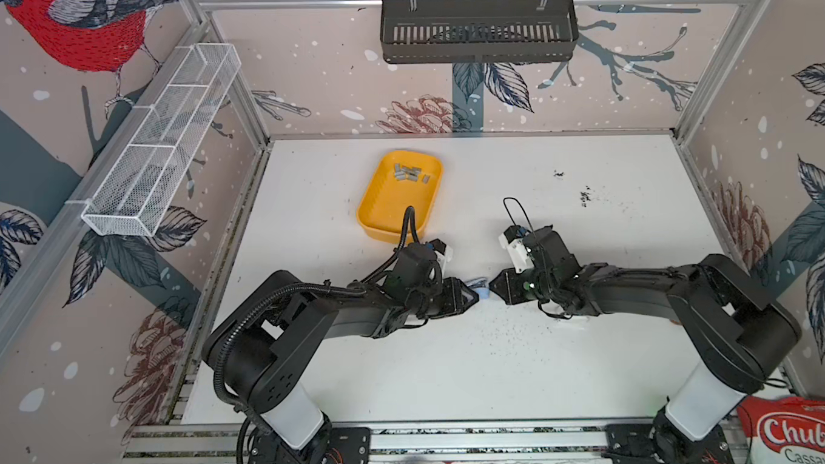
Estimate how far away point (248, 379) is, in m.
0.450
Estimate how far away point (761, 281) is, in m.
0.966
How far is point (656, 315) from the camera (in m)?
0.570
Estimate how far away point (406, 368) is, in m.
0.846
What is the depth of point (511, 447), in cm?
76.3
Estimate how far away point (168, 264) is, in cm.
88.7
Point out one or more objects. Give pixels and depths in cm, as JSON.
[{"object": "white wire mesh shelf", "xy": [160, 135], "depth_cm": 80.1}, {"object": "staple strips in tray", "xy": [401, 172], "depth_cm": 114.7}]
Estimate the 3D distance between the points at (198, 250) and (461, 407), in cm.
66.8
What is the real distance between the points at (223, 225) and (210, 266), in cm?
11.7
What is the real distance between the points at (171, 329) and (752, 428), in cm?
107.8
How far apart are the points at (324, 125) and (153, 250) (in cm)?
54.4
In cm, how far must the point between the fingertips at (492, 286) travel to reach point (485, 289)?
1.8
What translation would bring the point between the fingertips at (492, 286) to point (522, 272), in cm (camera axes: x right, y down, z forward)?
4.9, -4.9, -8.0
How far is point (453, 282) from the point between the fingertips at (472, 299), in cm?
11.0
